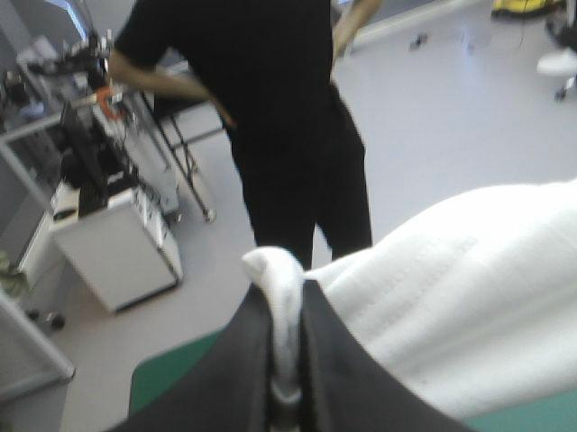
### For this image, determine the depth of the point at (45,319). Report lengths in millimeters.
Around 2582 millimeters

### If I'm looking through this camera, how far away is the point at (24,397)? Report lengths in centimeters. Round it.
Around 215 centimeters

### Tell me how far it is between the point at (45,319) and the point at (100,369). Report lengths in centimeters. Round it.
Around 65 centimeters

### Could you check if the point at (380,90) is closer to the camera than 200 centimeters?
No

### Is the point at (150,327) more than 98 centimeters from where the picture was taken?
Yes

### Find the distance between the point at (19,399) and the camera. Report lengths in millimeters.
Around 2146 millimeters

